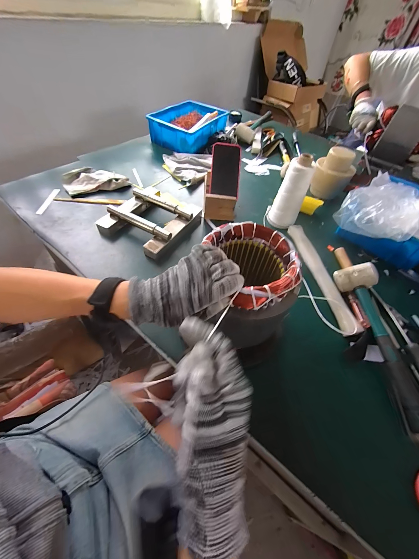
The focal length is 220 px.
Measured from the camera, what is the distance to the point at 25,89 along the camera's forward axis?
3.009 ft

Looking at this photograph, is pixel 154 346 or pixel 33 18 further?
pixel 33 18

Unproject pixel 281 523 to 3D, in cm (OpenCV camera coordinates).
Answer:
(25.4, 85.7, 78.9)

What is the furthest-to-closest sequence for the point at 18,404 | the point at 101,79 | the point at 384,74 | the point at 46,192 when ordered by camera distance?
1. the point at 101,79
2. the point at 384,74
3. the point at 46,192
4. the point at 18,404

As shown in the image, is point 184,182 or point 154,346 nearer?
point 154,346

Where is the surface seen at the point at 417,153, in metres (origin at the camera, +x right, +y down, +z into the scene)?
(0.688, -0.418, 0.744)

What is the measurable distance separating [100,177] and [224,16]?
4.370 feet

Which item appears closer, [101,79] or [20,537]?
[20,537]

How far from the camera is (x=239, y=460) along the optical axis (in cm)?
17.2

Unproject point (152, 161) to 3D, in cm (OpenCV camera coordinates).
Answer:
(-19.5, -40.1, 76.4)

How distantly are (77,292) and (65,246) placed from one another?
292mm

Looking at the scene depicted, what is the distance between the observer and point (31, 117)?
101.4cm

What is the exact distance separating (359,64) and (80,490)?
4.898 ft

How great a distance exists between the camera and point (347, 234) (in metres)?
0.568

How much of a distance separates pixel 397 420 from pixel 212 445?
34.3 centimetres

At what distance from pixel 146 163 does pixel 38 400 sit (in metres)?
0.732

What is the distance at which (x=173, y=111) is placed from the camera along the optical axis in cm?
86.4

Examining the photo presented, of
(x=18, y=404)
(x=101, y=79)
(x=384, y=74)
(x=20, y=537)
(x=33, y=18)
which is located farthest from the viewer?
(x=101, y=79)

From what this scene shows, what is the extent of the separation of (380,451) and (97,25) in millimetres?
1431

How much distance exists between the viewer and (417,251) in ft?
1.603

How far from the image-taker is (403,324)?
17.30 inches

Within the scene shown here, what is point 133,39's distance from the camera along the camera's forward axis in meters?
0.890

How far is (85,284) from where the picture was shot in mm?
287
